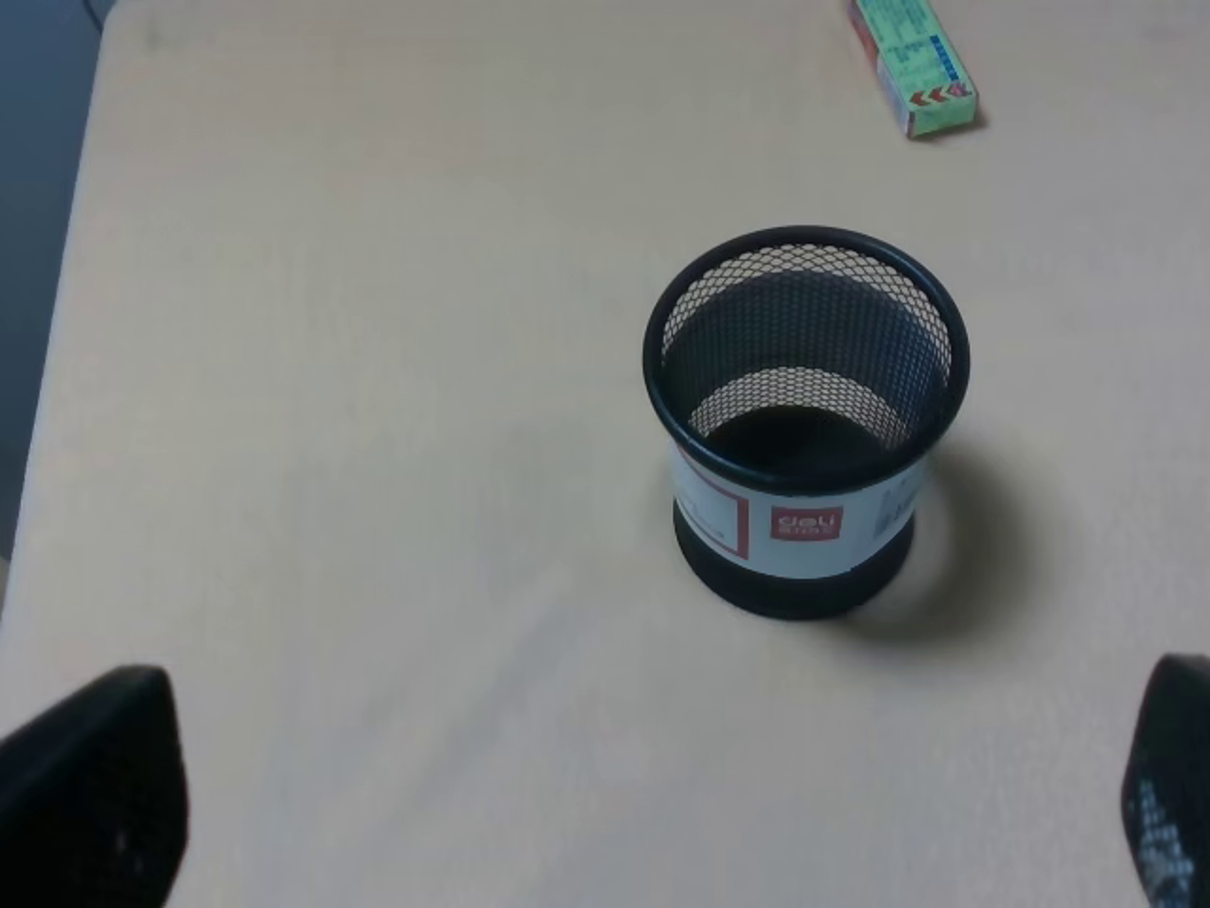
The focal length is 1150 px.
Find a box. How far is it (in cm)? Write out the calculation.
Pixel: (931, 93)
Endpoints: (878, 76), (950, 42)
Size in pixels = √((950 - 878)² + (76 - 42)²) = 80 px
Physical size ≈ 3.3 cm
Distance from the camera = focal length × physical size / size in pixels = 1150 × 3.3 / 80 = 47.4 cm
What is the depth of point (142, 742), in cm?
10.1
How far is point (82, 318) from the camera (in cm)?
48.6
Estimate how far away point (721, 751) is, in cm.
36.0
